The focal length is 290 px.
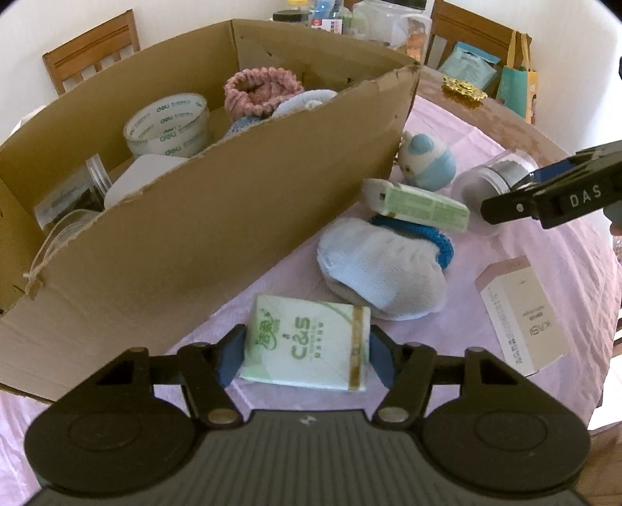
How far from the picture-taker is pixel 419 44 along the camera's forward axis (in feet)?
1.030

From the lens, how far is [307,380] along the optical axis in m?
0.127

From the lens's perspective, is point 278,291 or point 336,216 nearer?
point 278,291

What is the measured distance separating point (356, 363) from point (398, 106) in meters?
0.151

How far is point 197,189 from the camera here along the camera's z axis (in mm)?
91

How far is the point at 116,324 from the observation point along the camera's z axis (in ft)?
0.331

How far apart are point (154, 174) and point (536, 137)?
1.635 ft

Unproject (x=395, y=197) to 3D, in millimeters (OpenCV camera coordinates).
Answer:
(51, -35, 155)

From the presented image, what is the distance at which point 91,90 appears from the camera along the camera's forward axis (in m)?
0.172

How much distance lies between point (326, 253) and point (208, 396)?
11.1 cm

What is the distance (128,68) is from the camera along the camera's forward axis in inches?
7.30

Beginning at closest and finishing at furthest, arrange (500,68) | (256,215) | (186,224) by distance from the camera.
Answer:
(186,224), (256,215), (500,68)

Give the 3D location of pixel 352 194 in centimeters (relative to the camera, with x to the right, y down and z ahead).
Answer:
(3.3, -4.5, 19.4)

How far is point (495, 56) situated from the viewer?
578 mm

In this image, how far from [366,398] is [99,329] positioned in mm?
135

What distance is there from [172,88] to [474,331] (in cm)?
33.9

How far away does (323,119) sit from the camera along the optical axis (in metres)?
0.113

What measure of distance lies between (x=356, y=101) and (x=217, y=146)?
0.244 feet

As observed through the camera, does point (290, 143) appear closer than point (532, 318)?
Yes

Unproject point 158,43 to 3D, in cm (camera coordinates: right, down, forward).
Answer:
(-13.9, -20.6, 18.9)

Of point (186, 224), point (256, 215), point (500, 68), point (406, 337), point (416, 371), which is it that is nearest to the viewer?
point (416, 371)

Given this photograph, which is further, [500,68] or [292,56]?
[500,68]

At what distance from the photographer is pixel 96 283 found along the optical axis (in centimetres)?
8.1
